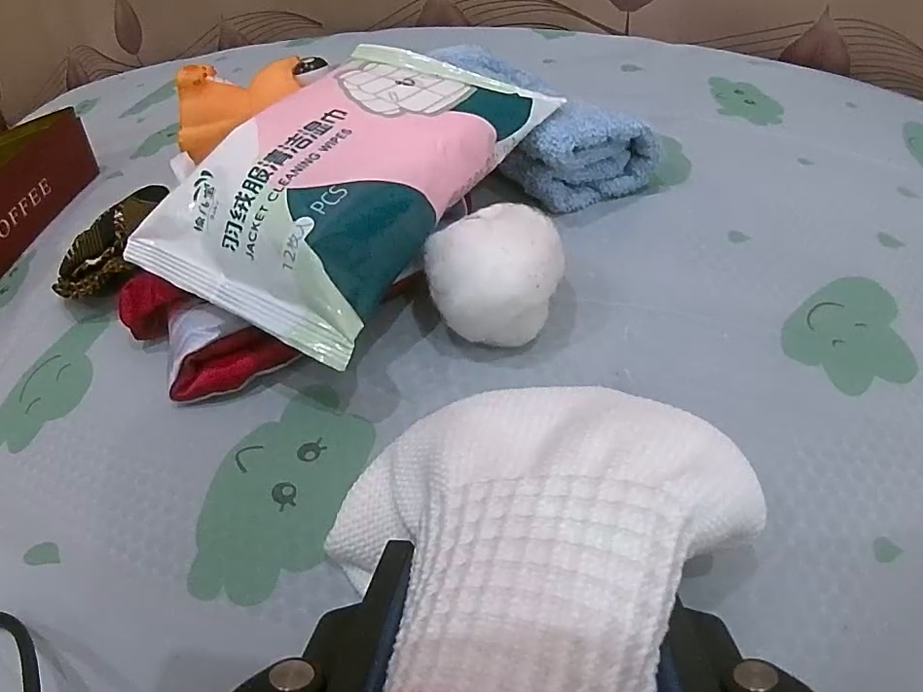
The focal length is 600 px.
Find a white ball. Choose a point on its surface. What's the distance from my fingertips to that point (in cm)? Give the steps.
Where the fingertips would meet: at (523, 575), depth ≈ 12.9 cm
White ball: at (497, 273), depth ≈ 15.2 cm
Forward = object depth − fingertip depth = 15.2 − 12.9 = 2.3 cm
Right of the fingertips ≈ -0.7 cm
Down from the fingertips ≈ -7.2 cm
Total distance = √(forward² + right² + down²) = √(2.3² + (-0.7)² + (-7.2)²) = 7.6 cm
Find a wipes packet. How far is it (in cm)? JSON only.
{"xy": [346, 180], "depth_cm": 14.8}
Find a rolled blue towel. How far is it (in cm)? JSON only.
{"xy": [579, 141], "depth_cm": 19.5}
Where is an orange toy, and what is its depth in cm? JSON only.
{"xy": [219, 107], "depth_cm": 19.7}
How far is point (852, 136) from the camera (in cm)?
28.0
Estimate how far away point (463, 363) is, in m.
0.17
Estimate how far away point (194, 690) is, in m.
0.11
